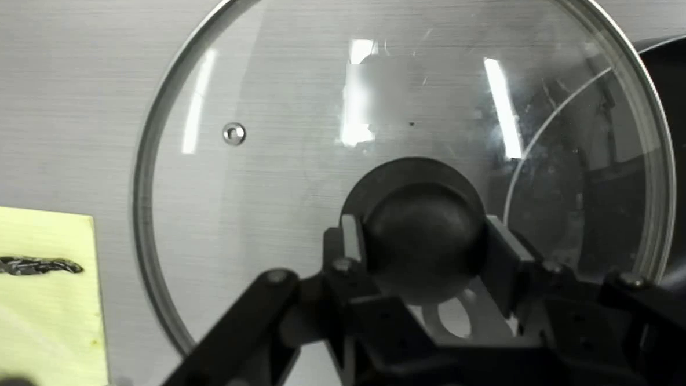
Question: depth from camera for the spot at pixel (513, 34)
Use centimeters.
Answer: 20.7 centimeters

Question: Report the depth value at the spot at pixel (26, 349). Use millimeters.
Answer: 539 millimeters

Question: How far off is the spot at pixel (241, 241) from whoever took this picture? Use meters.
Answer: 0.225 meters

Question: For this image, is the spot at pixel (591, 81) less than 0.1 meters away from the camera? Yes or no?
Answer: No

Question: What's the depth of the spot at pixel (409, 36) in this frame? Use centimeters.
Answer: 20.9 centimeters

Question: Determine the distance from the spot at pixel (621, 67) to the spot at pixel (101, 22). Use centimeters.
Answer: 46.2 centimeters

